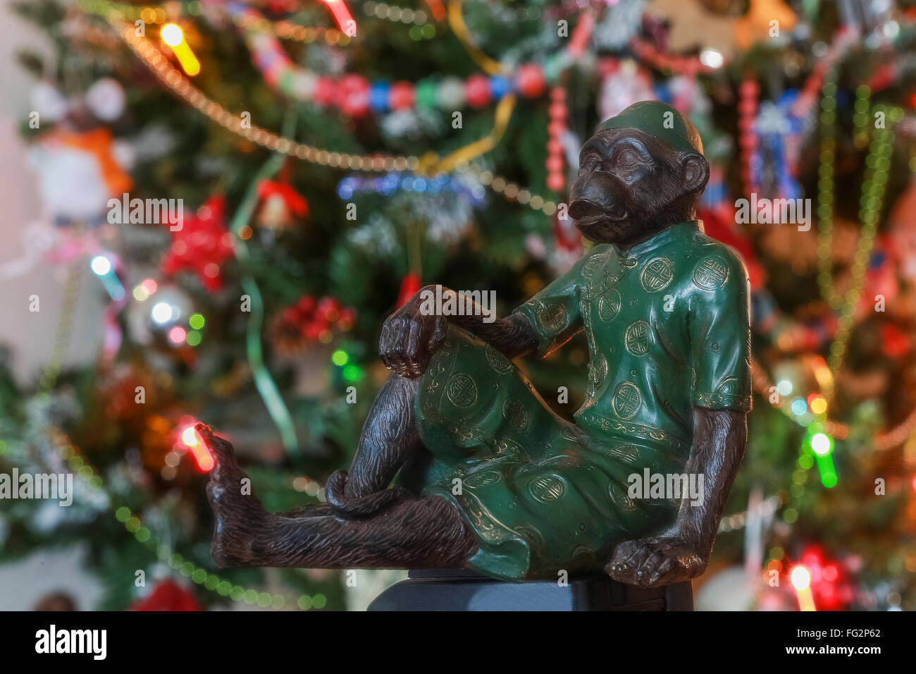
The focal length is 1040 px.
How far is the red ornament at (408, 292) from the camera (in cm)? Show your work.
Edge pixels: (420, 277), (396, 305)
Physical size ≈ 7.7 cm
Apparent size = √((420 − 396)² + (305 − 277)²) = 37 px
Distance = focal length × physical size ÷ apparent size = 1040 × 7.7 ÷ 37 = 216.4 cm
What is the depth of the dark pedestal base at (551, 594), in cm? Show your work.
Edge pixels: (384, 590), (692, 590)
Physical size ≈ 31.7 cm
Apparent size = 692 − 384 = 308 px
Distance = focal length × physical size ÷ apparent size = 1040 × 31.7 ÷ 308 = 107.0 cm
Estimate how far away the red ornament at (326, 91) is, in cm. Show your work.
Edge pixels: (326, 76), (326, 106)
Physical size ≈ 6.3 cm
Apparent size = 106 − 76 = 30 px
Distance = focal length × physical size ÷ apparent size = 1040 × 6.3 ÷ 30 = 218.4 cm
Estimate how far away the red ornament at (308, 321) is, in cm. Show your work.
Edge pixels: (271, 325), (355, 314)
Physical size ≈ 18.2 cm
Apparent size = √((355 − 271)² + (325 − 314)²) = 85 px
Distance = focal length × physical size ÷ apparent size = 1040 × 18.2 ÷ 85 = 222.7 cm
